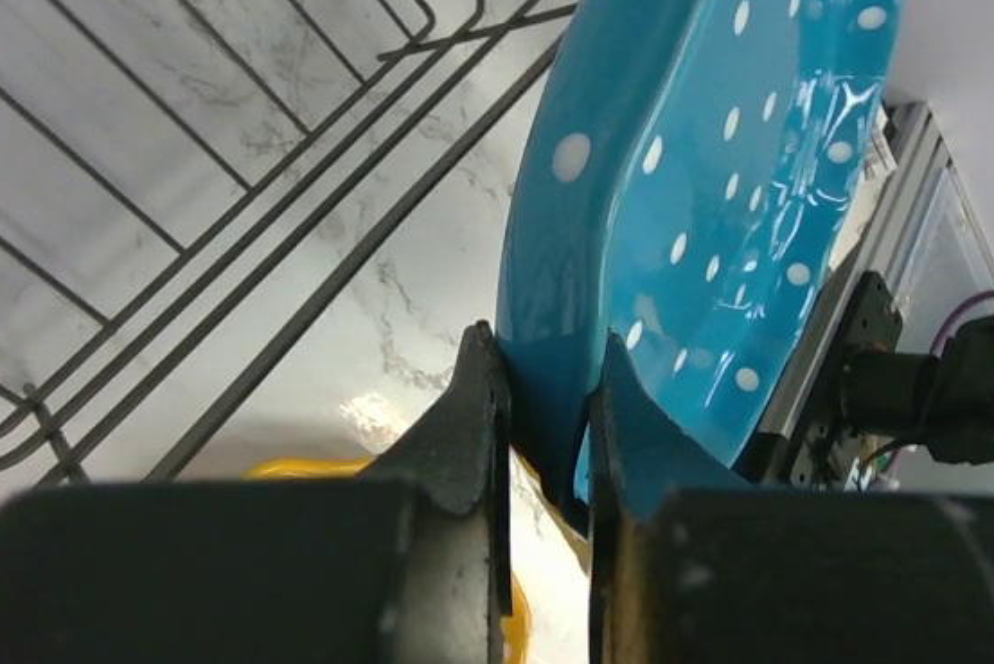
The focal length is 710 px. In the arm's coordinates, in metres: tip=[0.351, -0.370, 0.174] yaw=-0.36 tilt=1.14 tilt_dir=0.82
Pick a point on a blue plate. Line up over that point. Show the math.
Blue plate: pixel (736, 92)
Going straight down, the gripper lands at: (297, 343)
Offset right in the picture ≈ 0.062 m
Offset up in the picture ≈ 0.069 m
Picture right, in the arm's axes = (cos(yaw), sin(yaw)) = (cos(-0.36), sin(-0.36)) = (0.936, -0.352)
Picture up, in the arm's axes = (-sin(yaw), cos(yaw)) = (0.352, 0.936)
Move = offset right * picture right + offset up * picture up = 0.062 * (0.936, -0.352) + 0.069 * (0.352, 0.936) = (0.082, 0.043) m
Goal = tip + move = (0.351, -0.370) + (0.082, 0.043) = (0.433, -0.327) m
Distance to move = sqrt(0.082^2 + 0.043^2) = 0.093 m
Lined up before the move (within 0.02 m)? 0.093 >= 0.02, so no
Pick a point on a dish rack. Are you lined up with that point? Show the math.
Dish rack: pixel (417, 2)
Going straight down, the gripper lands at: (297, 343)
Offset right in the picture ≈ 0.044 m
Offset up in the picture ≈ 0.150 m
Picture right, in the arm's axes = (cos(yaw), sin(yaw)) = (cos(-0.36), sin(-0.36)) = (0.936, -0.352)
Picture up, in the arm's axes = (-sin(yaw), cos(yaw)) = (0.352, 0.936)
Move = offset right * picture right + offset up * picture up = 0.044 * (0.936, -0.352) + 0.150 * (0.352, 0.936) = (0.094, 0.125) m
Goal = tip + move = (0.351, -0.370) + (0.094, 0.125) = (0.445, -0.245) m
Distance to move = sqrt(0.094^2 + 0.125^2) = 0.156 m
Lined up (within 0.02 m)? 0.156 >= 0.02, so no
